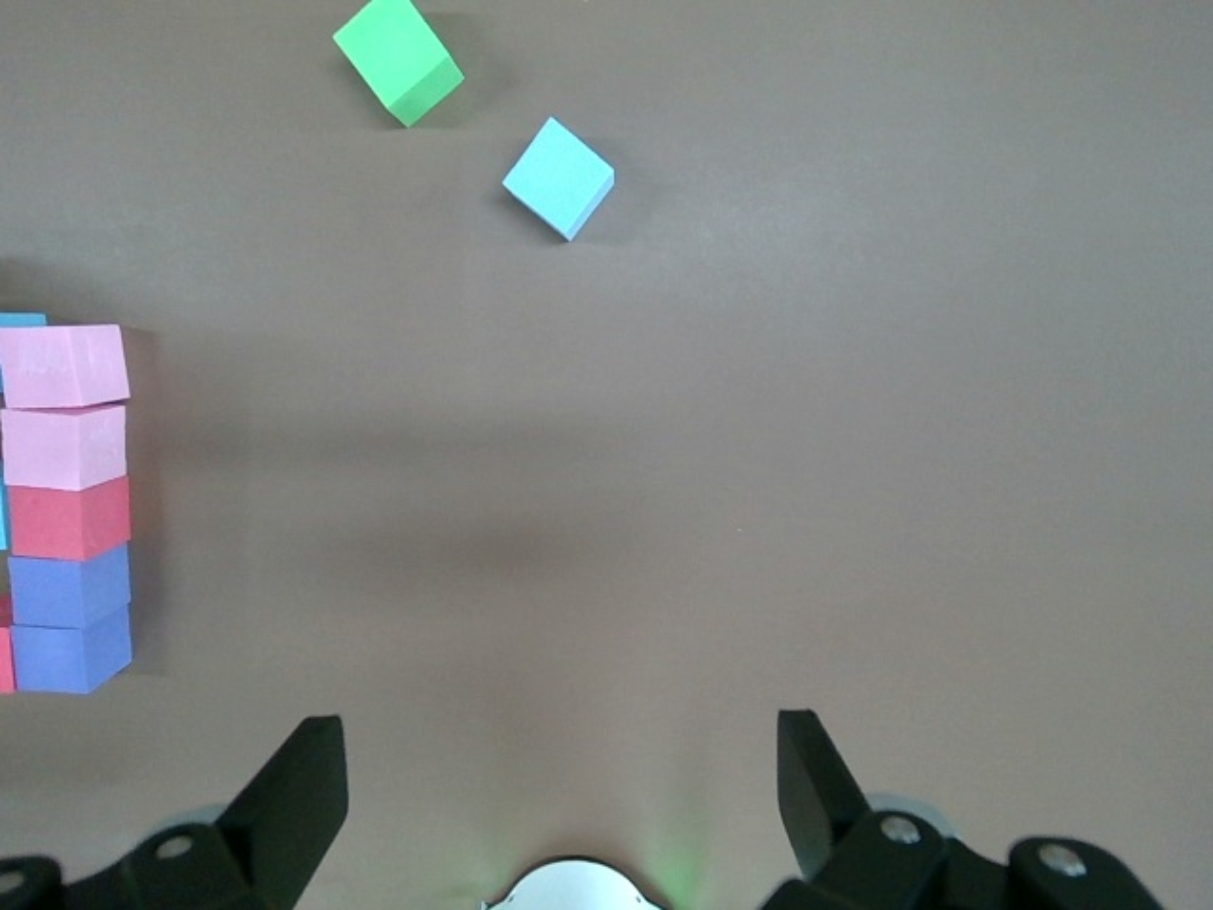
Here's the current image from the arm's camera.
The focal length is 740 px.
Question: The gripper is over the light blue block located at (558,179) and must go to the pink block located at (57,364). Which way across the image should it move, right or left?
Answer: left

Question: A person stands across from the camera looking straight at it. To that person, is the pink block located at (57,364) on the left or right side of the light blue block located at (558,179)?
Answer: right

Question: Does a rightward nudge carry the green cube located at (393,48) toward the centre or away from the centre of the image?
Answer: toward the centre

Question: With a gradient filter shading the lower part of the frame, which of the pink block located at (57,364) or the light blue block located at (558,179) receives heavier shading?
Answer: the pink block

